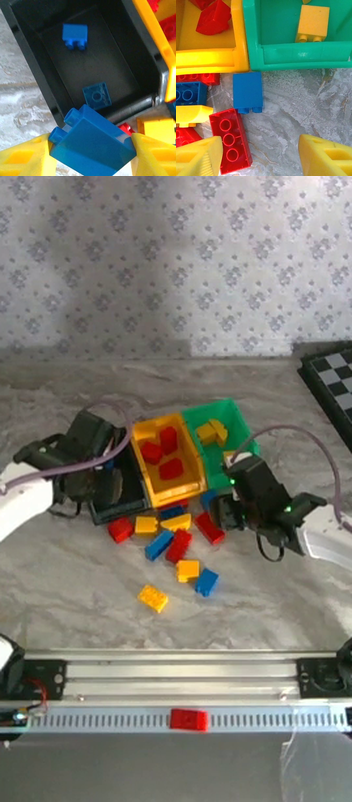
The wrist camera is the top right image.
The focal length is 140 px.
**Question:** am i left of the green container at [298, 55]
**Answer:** yes

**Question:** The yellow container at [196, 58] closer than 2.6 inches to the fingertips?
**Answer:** no

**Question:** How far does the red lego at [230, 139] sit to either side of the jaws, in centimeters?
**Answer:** The arm's lateral step to align the jaws with the red lego at [230, 139] is 3.2 centimeters left.

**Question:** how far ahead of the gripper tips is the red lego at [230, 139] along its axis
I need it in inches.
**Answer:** Moving straight along its axis, the tool tip reaches the level of the red lego at [230, 139] after 2.0 inches.

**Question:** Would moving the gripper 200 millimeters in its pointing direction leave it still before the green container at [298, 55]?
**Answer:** no

